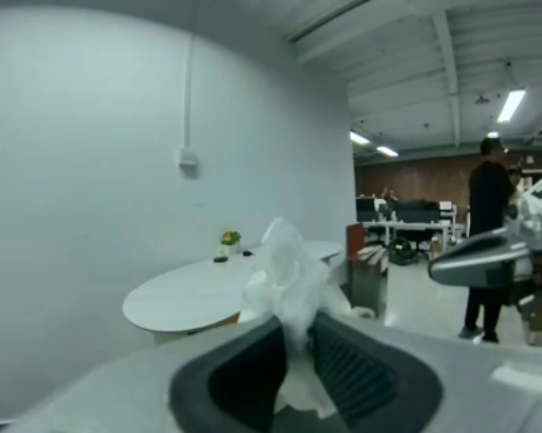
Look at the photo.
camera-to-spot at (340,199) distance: 2.02 m.
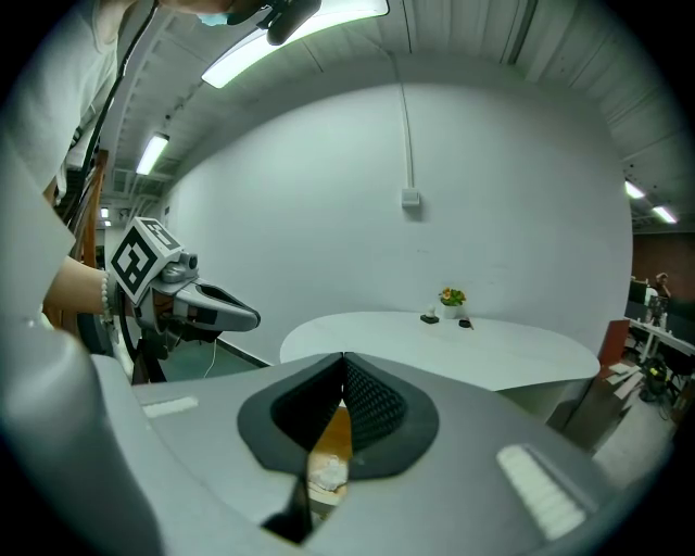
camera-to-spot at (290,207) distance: 0.98 m.
